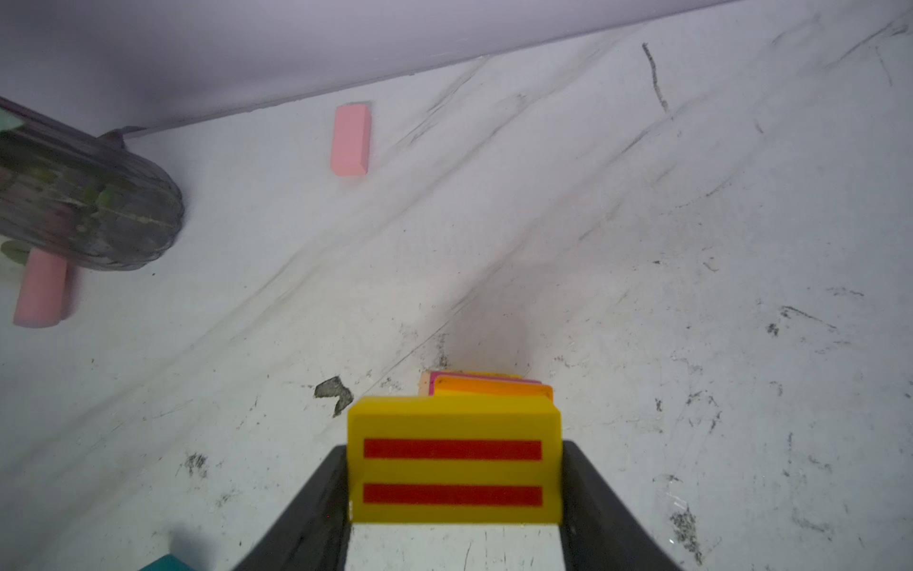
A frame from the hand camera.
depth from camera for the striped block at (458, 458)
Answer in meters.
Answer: Roughly 0.084 meters.
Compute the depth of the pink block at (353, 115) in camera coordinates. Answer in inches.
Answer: Roughly 11.6 inches.
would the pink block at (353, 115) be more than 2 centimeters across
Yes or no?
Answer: Yes.
